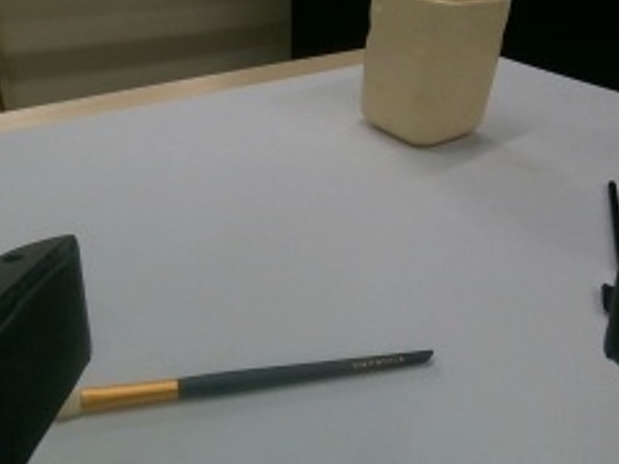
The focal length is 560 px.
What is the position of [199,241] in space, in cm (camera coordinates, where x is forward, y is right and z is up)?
(31.0, -6.1, -0.5)

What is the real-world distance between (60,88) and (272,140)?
125.9 centimetres

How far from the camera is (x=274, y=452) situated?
0.663ft

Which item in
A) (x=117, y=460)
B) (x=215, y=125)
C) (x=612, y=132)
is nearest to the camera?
(x=117, y=460)

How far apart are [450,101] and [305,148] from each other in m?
0.113

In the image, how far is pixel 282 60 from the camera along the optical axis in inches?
74.88

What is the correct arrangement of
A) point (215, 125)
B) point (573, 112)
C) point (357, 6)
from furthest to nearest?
point (357, 6) > point (573, 112) > point (215, 125)

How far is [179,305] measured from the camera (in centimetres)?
26.4

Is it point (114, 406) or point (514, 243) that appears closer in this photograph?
point (114, 406)

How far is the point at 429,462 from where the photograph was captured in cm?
20.5

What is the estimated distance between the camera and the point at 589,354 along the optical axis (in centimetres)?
25.9

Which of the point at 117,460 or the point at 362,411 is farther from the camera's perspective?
the point at 362,411

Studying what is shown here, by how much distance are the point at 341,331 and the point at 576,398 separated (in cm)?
10.1

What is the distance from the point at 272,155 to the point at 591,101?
1.160 ft

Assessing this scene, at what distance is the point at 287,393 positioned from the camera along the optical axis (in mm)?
226

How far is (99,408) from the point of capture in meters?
0.210

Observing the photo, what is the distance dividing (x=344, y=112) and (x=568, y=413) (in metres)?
0.324

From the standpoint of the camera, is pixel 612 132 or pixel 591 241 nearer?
pixel 591 241

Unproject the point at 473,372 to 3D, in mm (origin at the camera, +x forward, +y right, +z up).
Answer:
(244, 70, -60)

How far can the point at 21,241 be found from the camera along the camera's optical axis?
297 mm

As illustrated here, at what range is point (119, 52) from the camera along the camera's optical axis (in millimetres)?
1521

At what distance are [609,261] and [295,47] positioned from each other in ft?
4.244

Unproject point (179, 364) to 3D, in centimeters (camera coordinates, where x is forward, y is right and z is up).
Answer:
(23.3, -5.5, -5.6)
